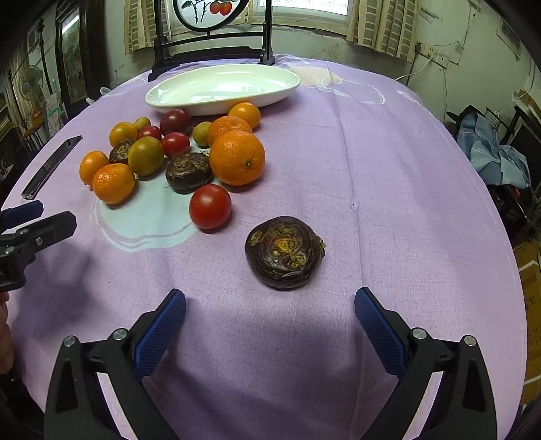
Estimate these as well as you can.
Question: Report the depth value at the point at (215, 254). [centimetres] Format: JSON
Answer: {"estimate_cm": 13.5}

Question: what depth is the point at (277, 392) at
[centimetres] Format: JSON
Answer: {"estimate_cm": 8.3}

Question: the camera and the point at (168, 143) less than 30 cm apart? Format: JSON
Answer: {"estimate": true}

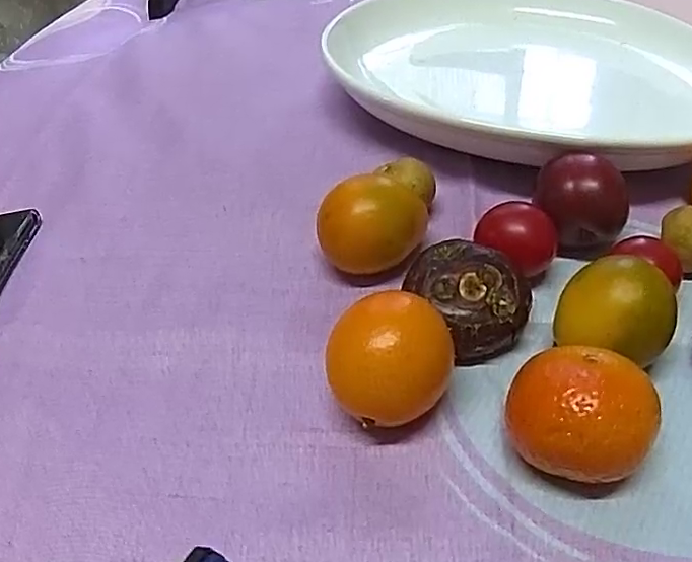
Question: Report the depth value at the point at (680, 154). [centimetres] Format: JSON
Answer: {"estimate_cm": 24.1}

Question: what depth is the point at (568, 128) at
[centimetres] Format: JSON
Answer: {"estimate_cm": 30.3}

Question: the camera and the point at (604, 36) less than 80 cm apart? Format: JSON
Answer: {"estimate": true}

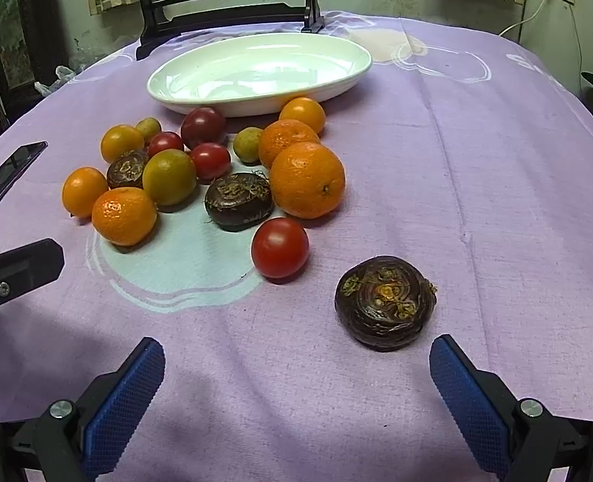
Question: Report the depth value at the point at (204, 205). [centimetres] Format: JSON
Answer: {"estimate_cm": 21.8}

Question: what depth is the point at (516, 93) at
[centimetres] Format: JSON
Answer: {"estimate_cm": 32.5}

Question: the camera and the point at (507, 55) less than 80 cm apart? Format: JSON
Answer: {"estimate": true}

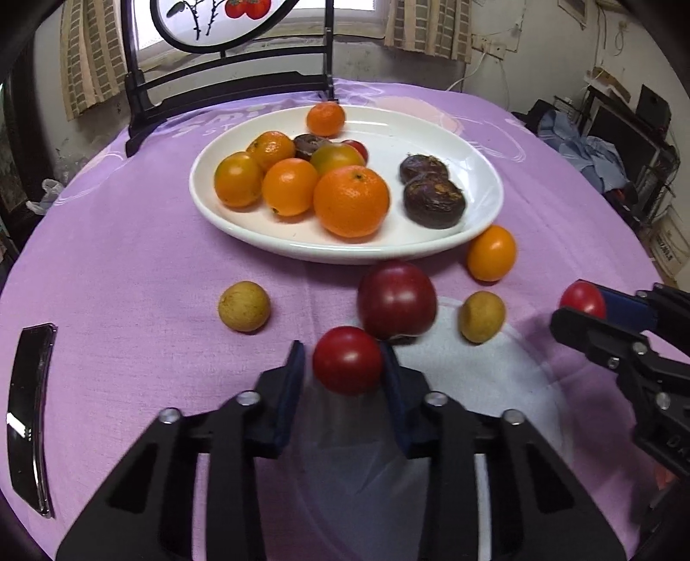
Question: Report the depth value at the point at (299, 406). [centimetres] Format: JSON
Answer: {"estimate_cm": 11.1}

Question: what depth is the point at (439, 182) at
[centimetres] Format: JSON
Answer: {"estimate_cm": 16.4}

Question: the camera and the point at (186, 221) less than 23 cm apart? Format: JSON
Answer: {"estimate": true}

